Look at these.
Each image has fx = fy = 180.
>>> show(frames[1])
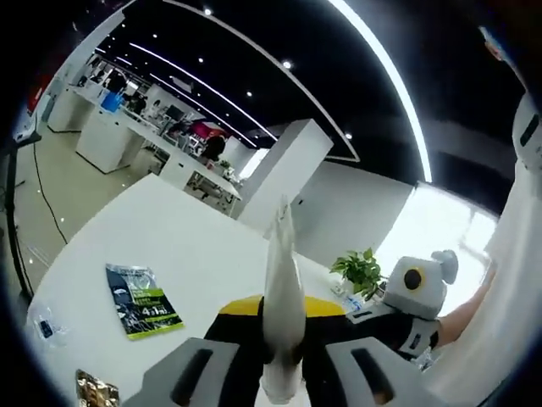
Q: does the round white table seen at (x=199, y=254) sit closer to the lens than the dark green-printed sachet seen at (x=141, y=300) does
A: No
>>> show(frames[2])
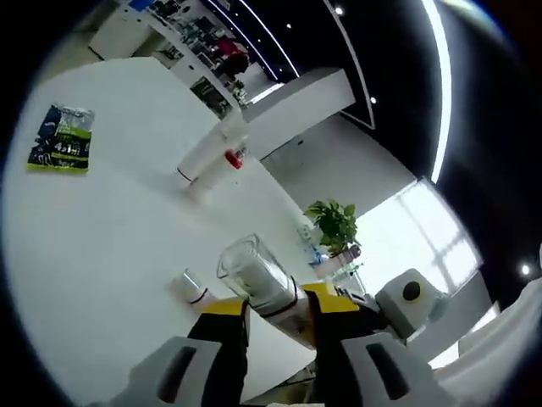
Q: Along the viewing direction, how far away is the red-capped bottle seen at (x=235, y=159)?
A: 1.0ft, roughly.
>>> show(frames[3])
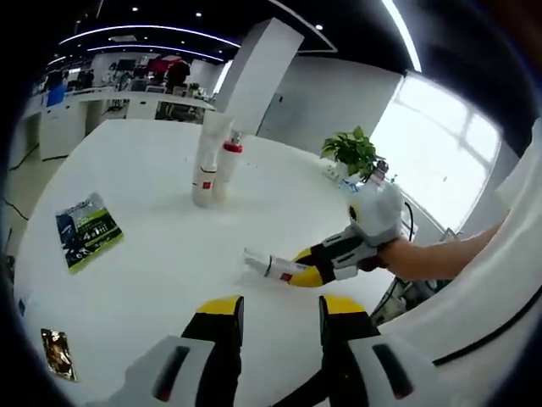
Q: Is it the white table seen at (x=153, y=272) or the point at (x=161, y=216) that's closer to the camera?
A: Going with the white table seen at (x=153, y=272).
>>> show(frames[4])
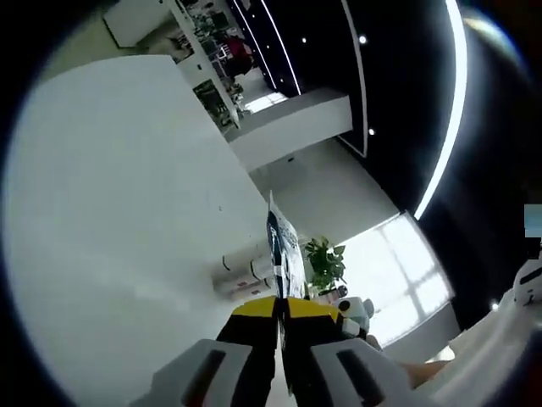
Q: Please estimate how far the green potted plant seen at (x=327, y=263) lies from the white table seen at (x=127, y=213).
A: ~3.5ft
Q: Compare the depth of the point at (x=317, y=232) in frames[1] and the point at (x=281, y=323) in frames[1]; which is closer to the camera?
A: The point at (x=281, y=323) in frames[1] is closer to the camera.
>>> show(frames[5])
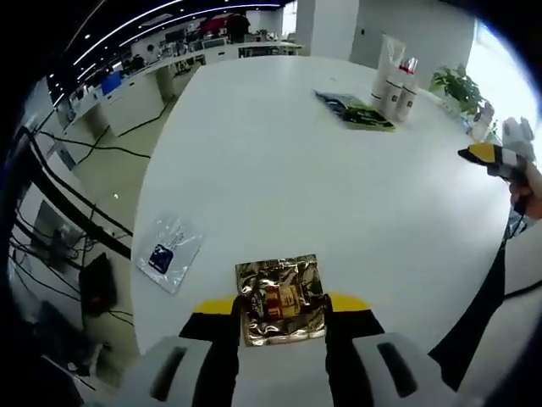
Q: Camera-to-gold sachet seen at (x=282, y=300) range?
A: That's 0.4ft.
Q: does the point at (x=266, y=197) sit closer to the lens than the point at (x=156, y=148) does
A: Yes
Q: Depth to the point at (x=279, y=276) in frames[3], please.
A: The depth is 0.8ft.
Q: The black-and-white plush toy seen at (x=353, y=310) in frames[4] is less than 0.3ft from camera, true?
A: No
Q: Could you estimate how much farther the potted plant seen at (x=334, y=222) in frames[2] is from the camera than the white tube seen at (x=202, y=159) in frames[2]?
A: It's 2.3ft farther away.
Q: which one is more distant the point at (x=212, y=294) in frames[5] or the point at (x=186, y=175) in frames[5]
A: The point at (x=186, y=175) in frames[5], it's more distant.
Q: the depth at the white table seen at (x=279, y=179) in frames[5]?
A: Roughly 0.6ft.
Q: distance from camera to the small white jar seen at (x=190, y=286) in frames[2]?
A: I'd estimate 0.7ft.
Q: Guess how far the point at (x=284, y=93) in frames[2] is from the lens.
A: About 7.7ft.
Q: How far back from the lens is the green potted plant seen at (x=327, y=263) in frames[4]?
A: It's roughly 3.5ft from the lens.
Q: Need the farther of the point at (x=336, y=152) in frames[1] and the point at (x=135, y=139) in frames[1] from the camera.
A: The point at (x=336, y=152) in frames[1] is deeper.
